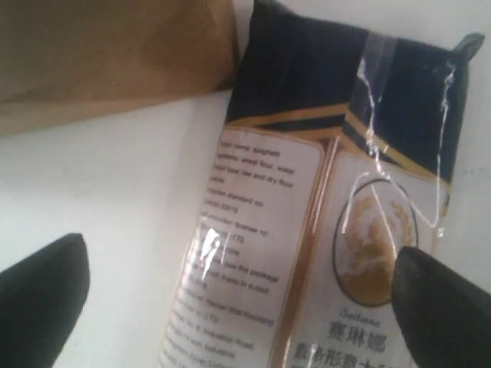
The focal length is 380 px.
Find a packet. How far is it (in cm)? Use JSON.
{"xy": [333, 124], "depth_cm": 13.0}
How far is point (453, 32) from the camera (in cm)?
15.7
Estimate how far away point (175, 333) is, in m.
0.13
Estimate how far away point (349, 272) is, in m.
0.13
